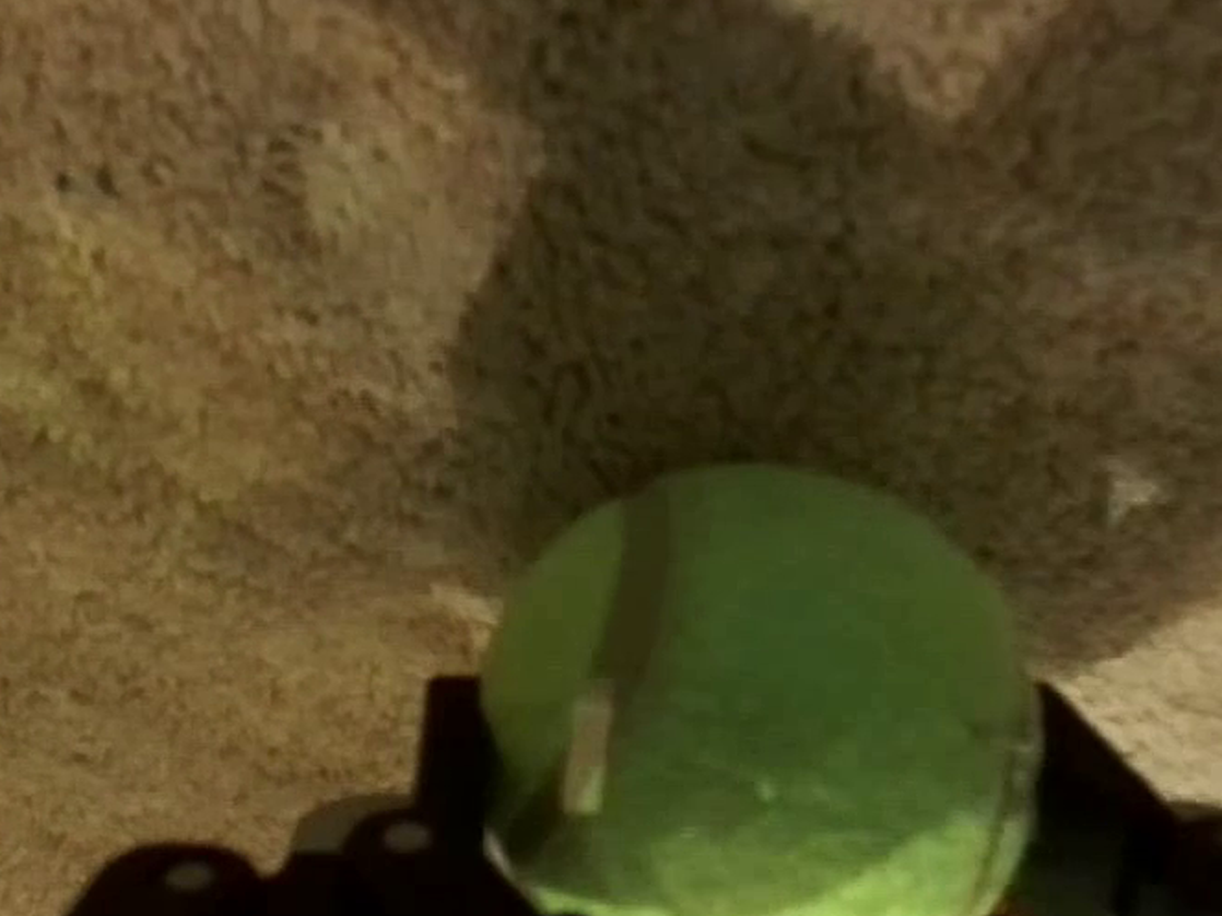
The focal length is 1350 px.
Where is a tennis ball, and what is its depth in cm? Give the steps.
Position in the image: (756, 684)
Opposite edges: (530, 568), (994, 901)
Size in the image = √((994 − 530)² + (901 − 568)²) = 571 px
Real size ≈ 5.9 cm
Distance = focal length × real size / size in the image = 1350 × 5.9 / 571 = 13.9 cm
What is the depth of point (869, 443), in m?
0.161
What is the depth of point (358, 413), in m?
0.164
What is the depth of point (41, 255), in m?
0.153
